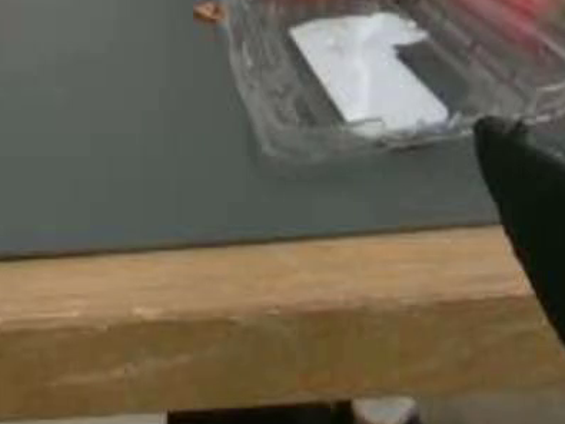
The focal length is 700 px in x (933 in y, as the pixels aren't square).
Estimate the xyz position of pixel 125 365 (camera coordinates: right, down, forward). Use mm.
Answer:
(-38, 28, 169)

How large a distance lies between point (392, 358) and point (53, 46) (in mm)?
241

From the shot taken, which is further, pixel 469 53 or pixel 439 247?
pixel 469 53

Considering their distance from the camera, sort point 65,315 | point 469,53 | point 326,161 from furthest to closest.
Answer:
1. point 469,53
2. point 326,161
3. point 65,315

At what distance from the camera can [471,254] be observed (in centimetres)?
19.3

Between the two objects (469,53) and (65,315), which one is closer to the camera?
(65,315)

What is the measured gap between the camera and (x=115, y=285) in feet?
0.576

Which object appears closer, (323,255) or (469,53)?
(323,255)

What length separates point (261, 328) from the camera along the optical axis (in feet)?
0.566

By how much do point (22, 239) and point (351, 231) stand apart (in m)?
0.091

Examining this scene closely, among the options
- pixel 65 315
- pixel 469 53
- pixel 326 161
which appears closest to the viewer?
pixel 65 315

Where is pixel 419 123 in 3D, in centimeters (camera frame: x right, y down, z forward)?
(4.1, -2.1, 22.9)

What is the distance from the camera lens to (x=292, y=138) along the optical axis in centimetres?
22.3

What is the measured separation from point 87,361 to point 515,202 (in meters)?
0.100

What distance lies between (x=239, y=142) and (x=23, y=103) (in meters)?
0.100

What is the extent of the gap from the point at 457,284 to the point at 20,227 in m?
0.118

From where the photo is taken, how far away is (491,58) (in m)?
0.292

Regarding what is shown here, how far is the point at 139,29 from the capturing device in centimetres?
37.4

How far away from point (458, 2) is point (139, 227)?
187 mm

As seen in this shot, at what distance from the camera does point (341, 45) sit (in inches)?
12.55

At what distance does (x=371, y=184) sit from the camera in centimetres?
22.1

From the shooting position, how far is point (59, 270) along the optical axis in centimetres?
18.1

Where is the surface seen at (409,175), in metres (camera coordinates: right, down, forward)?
(0.037, -0.009, 0.225)
